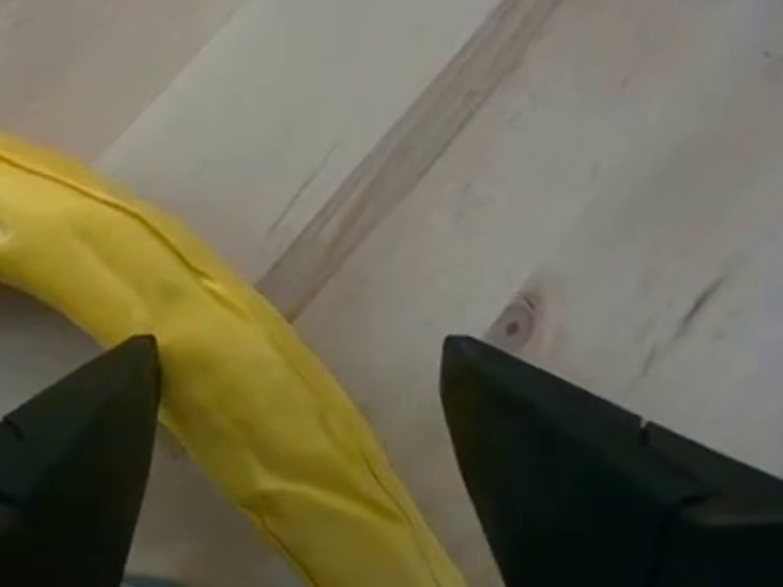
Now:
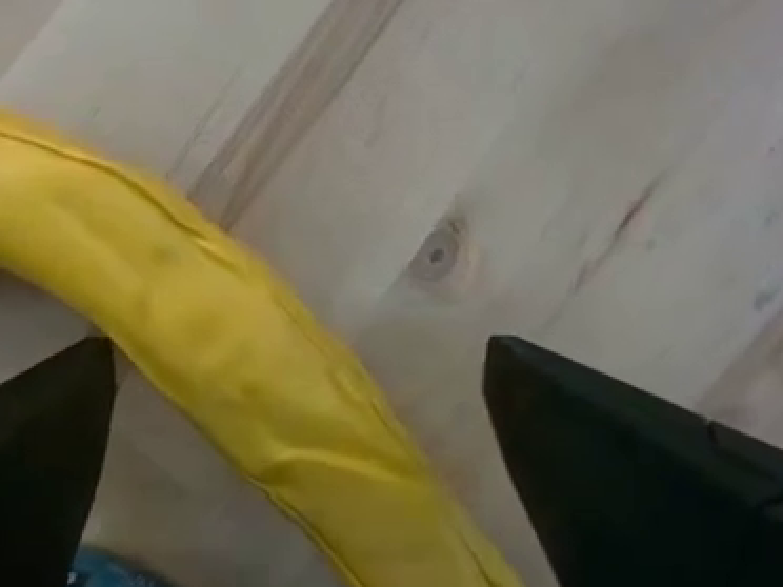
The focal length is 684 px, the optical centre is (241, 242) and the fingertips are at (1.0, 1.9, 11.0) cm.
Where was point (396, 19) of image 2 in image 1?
[481, 113]
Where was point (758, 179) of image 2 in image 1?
out of view
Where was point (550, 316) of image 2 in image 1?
[620, 394]
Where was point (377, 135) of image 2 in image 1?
[461, 213]
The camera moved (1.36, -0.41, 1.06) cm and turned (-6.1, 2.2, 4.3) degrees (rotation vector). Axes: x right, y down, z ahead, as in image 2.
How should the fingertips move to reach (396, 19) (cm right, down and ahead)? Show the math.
In image 1: (481, 113)
Lens distortion: small
Without the rotation = (481, 113) rotated by (6.1, -2.2, -4.3) degrees = (445, 21)
Disparity in x = 445 - 396 = 49 px
Pixels from centre = 445 - 241 = 204 px
Depth = (focal length * move right - pixels from centre * move ahead) / disparity = (684 * 1.36 - 204 * 1.06) / 49 = (930.24 - 216.24) / 49 = 714 / 49 = 14.6 cm
Right of the camera = (x - centre x) * depth / focal length = (396 - 241) * 14.6 / 684 = 3.3 cm
Down from the camera = (y - centre y) * depth / focal length = (19 - 242) * 14.6 / 684 = -4.8 cm
From the fingertips = (right, down, depth) - fingertips = (3.3, -4.8, 14.6) - (1.0, 1.9, 11.0) = (2.3, -6.7, 3.6) cm
Between the fingers? no
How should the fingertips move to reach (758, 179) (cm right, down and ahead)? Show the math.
In image 1: out of view, so can't triangulate
Depth by eye: about 14.0 cm
Right of the camera = (x - centre x) * depth / focal length = (758 - 241) * 14.0 / 684 = 10.6 cm
Down from the camera = (y - centre y) * depth / focal length = (179 - 242) * 14.0 / 684 = -1.3 cm
From the fingertips = (right, down, depth) - fingertips = (10.6, -1.3, 14.0) - (1.0, 1.9, 11.0) = (9.6, -3.2, 3.0) cm
Between the fingers? no
